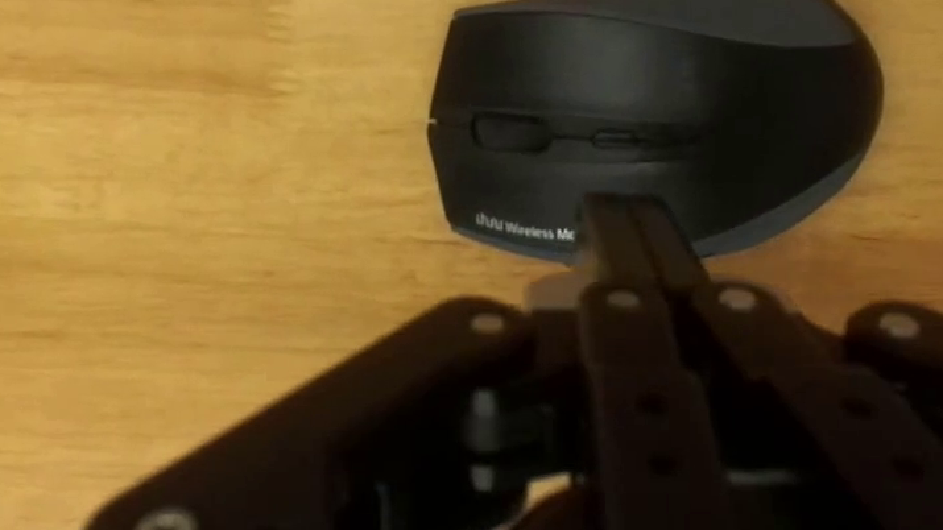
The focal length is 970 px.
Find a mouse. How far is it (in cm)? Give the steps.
Location: (623, 66)
Endpoints: (436, 168), (878, 66)
Span in pixels = √((878 − 436)² + (168 − 66)²) = 454 px
True span ≈ 10.2 cm
Distance from the camera = focal length × true span / span in pixels = 970 × 10.2 / 454 = 21.8 cm
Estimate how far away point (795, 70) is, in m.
0.208
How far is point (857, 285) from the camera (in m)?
0.247
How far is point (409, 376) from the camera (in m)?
0.108
